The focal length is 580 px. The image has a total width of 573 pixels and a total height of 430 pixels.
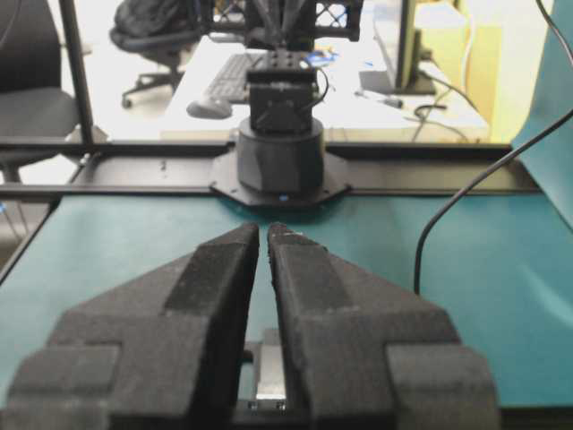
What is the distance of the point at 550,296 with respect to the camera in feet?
2.096

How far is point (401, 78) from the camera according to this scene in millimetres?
1441

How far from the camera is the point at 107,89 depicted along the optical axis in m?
3.904

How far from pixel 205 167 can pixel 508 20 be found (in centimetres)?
140.1

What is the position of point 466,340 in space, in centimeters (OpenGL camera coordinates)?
(18.0, -11.7, -57.3)

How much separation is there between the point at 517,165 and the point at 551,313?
389 mm

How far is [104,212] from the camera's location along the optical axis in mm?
775

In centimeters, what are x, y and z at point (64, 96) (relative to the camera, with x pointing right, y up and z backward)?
(-78.8, 45.5, -209.5)

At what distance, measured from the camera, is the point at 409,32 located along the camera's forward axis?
1379mm

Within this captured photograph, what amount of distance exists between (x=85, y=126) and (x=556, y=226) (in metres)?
0.726

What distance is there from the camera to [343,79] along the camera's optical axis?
5.107ft

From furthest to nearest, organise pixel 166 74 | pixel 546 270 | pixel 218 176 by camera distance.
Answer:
pixel 166 74 → pixel 218 176 → pixel 546 270

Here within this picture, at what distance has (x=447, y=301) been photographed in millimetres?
627

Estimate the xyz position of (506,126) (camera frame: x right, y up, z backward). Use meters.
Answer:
(0.737, 0.317, -1.921)

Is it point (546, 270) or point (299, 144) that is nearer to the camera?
point (546, 270)

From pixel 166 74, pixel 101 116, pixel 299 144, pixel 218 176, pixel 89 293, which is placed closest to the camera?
pixel 89 293

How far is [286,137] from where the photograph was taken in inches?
30.41

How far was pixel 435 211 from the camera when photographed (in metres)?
0.803

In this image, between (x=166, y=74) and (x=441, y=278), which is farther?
(x=166, y=74)

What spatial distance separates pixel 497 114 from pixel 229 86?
1.032 m

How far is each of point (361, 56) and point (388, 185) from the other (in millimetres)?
1015

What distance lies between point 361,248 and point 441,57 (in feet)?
4.559
